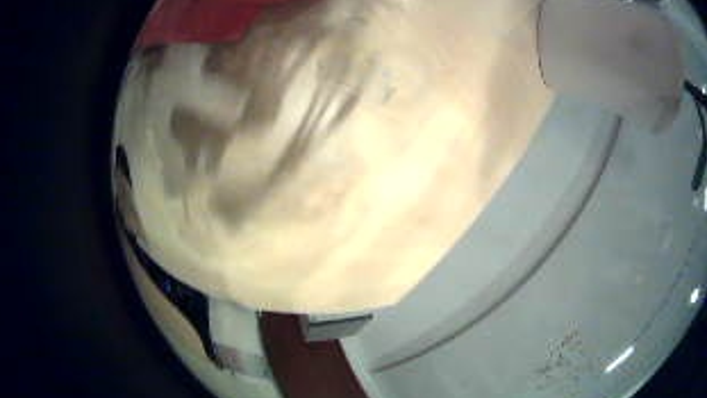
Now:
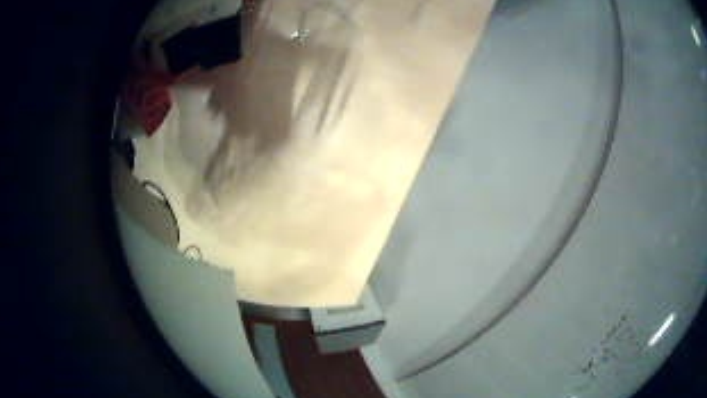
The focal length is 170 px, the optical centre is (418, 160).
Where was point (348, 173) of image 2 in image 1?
[439, 231]
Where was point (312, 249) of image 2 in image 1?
[397, 272]
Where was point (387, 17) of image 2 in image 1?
[490, 149]
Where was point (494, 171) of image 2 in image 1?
[491, 204]
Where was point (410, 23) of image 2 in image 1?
[498, 151]
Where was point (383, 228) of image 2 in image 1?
[437, 256]
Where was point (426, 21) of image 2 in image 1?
[505, 148]
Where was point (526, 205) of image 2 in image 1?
[511, 236]
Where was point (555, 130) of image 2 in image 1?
[546, 183]
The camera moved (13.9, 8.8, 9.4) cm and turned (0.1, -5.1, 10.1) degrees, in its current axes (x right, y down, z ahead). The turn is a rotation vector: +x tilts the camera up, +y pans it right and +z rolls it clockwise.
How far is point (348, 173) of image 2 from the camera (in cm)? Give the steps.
Match in image 1: (439, 231)
Lens distortion: small
With the camera's turn undone = (439, 231) rotated by (-0.1, 5.1, -10.1) degrees = (467, 226)
Shift in x = 467 - 348 = 119 px
Pixels from centre = 467 - 418 = 49 px
Depth = (focal length · move right - pixels from centre · move ahead) / shift = (170 · 13.9 - 49 · 9.4) / 119 = (2363 - 460.6) / 119 = 1902.4 / 119 = 16.0 cm
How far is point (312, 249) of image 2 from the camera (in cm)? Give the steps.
Match in image 1: (397, 272)
Lens distortion: too large to triangulate
Estimated depth ≈ 15.8 cm
